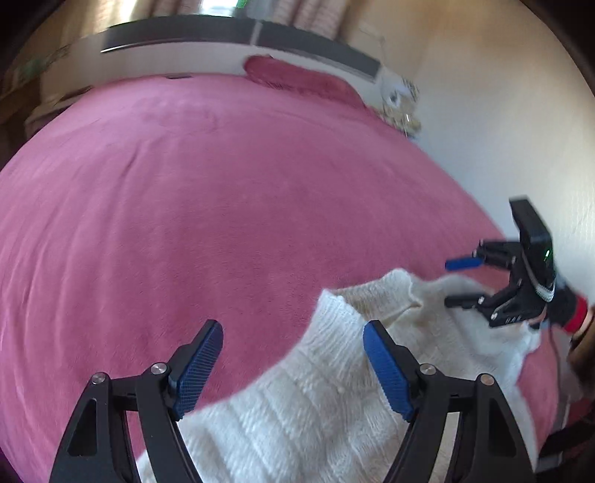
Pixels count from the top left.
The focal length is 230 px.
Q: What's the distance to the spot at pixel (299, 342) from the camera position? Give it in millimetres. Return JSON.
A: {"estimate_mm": 170}
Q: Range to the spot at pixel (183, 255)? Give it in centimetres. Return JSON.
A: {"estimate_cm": 19.2}
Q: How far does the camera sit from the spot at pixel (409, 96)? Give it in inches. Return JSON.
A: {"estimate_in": 55.0}
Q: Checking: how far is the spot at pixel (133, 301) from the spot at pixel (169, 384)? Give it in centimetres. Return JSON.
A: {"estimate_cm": 12.1}
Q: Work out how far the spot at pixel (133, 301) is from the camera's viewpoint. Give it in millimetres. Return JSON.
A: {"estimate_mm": 150}
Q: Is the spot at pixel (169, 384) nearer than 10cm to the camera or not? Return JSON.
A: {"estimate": true}
